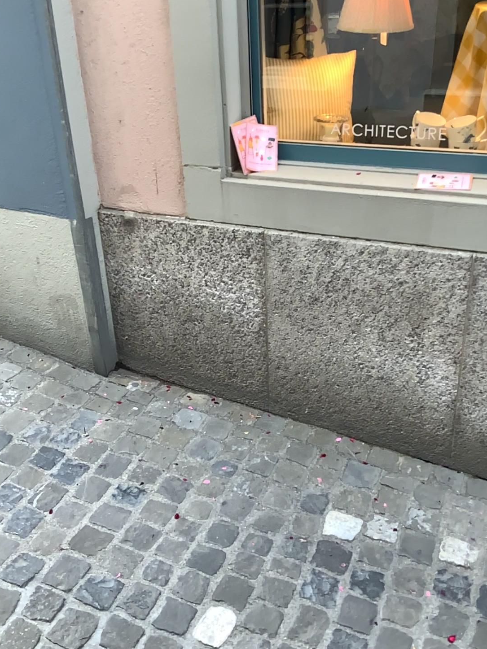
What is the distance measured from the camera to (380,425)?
2310mm

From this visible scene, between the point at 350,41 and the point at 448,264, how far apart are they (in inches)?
34.5

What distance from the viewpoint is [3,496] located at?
2088 millimetres

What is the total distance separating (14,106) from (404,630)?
75.1 inches

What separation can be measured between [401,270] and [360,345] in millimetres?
287

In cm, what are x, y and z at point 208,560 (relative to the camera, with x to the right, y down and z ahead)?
(-9, 63, 192)

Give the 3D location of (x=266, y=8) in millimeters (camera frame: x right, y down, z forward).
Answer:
(73, -1002, 2253)

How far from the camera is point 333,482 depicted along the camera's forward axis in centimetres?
220

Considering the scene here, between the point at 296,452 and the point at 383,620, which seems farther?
the point at 296,452

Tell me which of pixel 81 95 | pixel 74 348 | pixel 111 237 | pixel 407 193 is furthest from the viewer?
pixel 74 348

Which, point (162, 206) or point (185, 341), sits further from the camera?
point (185, 341)

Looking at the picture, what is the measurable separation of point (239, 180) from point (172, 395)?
0.83m

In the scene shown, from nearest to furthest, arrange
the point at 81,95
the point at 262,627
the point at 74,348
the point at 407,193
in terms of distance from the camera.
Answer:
the point at 262,627 → the point at 407,193 → the point at 81,95 → the point at 74,348

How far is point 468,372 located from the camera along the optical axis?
6.89 feet

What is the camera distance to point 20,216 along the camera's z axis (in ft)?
8.13

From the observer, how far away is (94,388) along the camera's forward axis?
2565mm

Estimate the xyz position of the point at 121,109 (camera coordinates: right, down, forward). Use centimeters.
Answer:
(-38, -67, 223)

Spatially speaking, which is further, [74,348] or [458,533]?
[74,348]

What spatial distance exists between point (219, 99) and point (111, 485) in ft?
3.91

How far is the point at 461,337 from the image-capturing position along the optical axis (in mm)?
2063

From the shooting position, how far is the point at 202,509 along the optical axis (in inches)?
82.1

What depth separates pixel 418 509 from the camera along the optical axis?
210 centimetres

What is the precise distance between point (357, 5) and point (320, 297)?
855 mm
